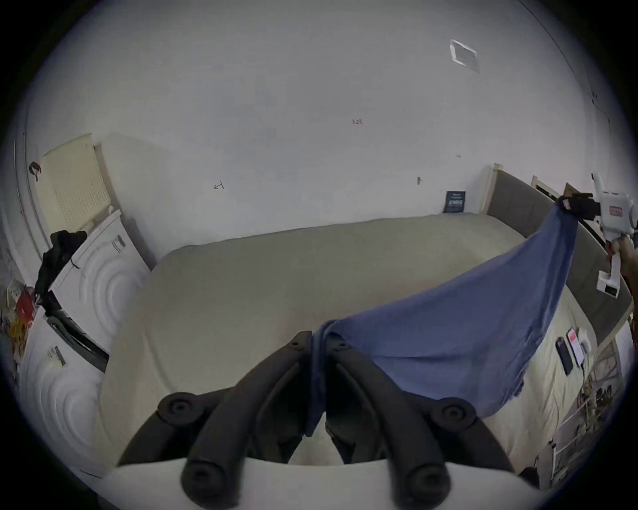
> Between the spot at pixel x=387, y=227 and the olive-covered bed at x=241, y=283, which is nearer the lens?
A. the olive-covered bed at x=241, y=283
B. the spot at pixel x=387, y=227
A
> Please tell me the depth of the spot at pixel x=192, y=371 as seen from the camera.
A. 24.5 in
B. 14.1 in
B
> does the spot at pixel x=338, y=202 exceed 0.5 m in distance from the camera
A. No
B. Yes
B
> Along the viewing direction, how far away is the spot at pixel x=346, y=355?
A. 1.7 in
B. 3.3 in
B
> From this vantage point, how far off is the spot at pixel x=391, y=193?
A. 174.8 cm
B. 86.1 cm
B
